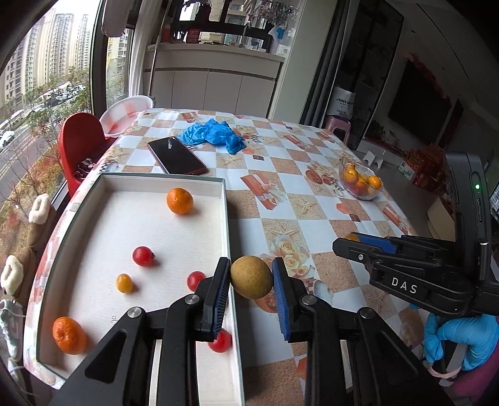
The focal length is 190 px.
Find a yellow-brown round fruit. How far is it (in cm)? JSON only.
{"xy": [252, 279], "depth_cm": 10.3}
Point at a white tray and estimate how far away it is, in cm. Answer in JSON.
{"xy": [123, 213], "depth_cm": 23.5}
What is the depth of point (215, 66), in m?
1.198
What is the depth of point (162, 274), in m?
0.193
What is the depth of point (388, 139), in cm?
227.5
